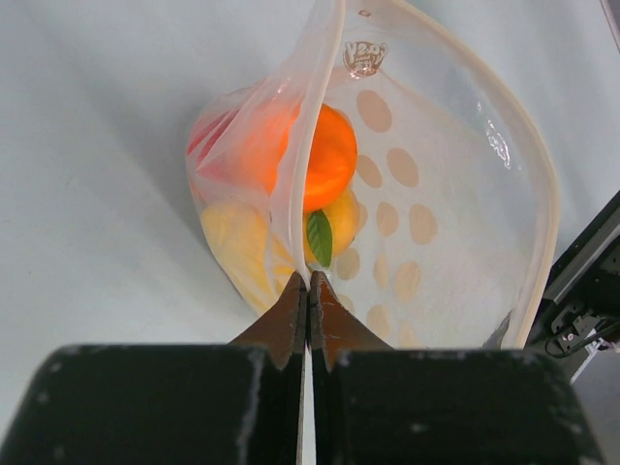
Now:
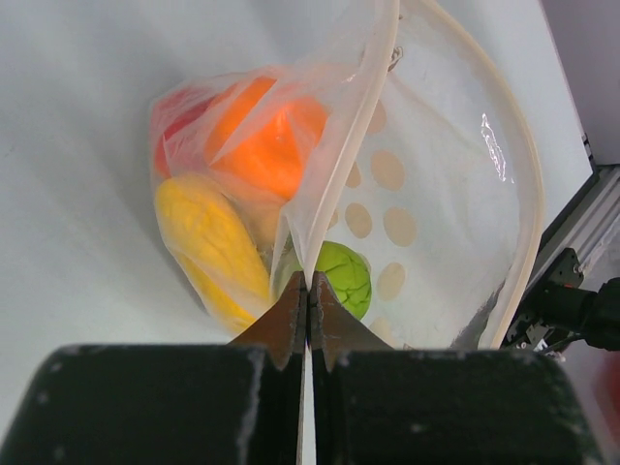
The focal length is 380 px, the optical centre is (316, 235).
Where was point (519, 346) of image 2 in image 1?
[564, 337]
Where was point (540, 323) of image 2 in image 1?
[589, 313]
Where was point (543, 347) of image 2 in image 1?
[595, 337]
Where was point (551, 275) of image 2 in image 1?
[603, 263]
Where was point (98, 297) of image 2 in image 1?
[144, 298]
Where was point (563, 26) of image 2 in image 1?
out of view
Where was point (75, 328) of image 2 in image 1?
[126, 325]
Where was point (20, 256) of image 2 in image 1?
[78, 264]
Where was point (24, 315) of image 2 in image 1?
[85, 314]
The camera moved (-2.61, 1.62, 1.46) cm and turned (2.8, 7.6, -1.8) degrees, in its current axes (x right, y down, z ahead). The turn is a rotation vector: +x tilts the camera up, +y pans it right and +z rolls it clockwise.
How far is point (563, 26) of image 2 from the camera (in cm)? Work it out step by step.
Same point in image 1: out of view, so can't triangulate
Estimated depth: about 61.1 cm
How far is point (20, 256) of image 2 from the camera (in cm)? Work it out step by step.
Same point in image 1: (78, 264)
Lens distortion: too large to triangulate
Estimated depth: about 25.8 cm
